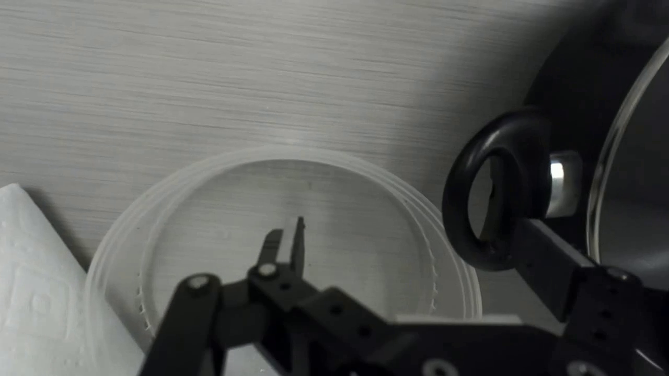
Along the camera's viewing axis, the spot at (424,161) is 286 millimetres out.
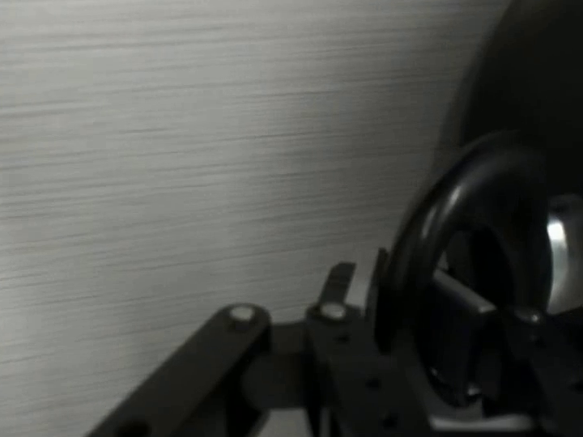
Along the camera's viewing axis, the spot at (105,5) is 213 millimetres out.
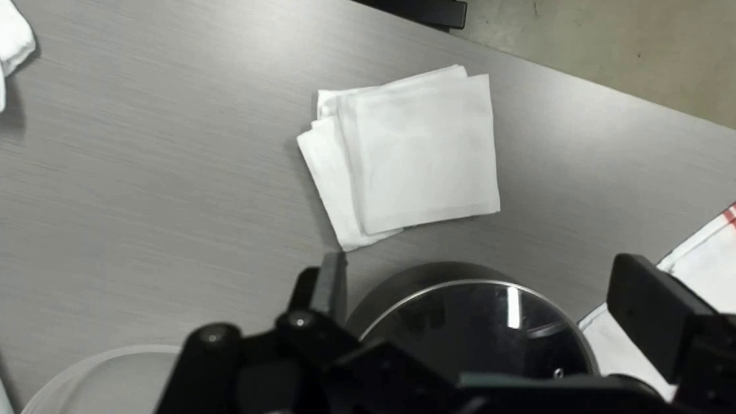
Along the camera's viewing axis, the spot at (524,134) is 507 millimetres out.
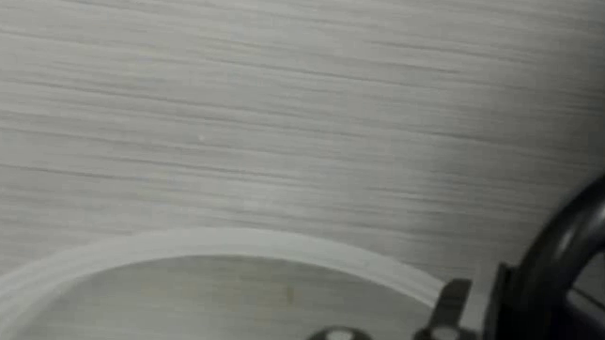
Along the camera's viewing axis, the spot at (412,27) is 232 millimetres out.
